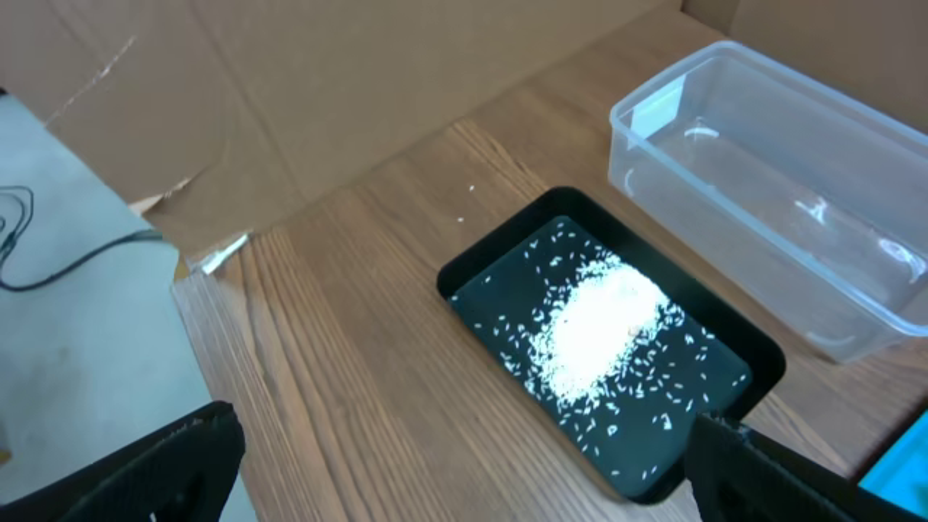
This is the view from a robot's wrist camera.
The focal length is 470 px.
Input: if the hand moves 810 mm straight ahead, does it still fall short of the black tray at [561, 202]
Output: No.
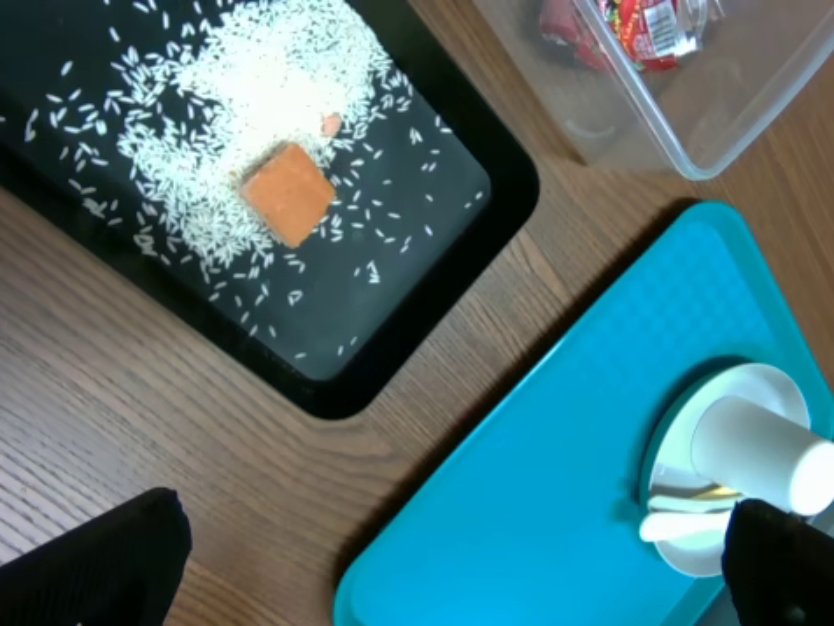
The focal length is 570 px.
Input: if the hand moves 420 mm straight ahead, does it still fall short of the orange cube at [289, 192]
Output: No.
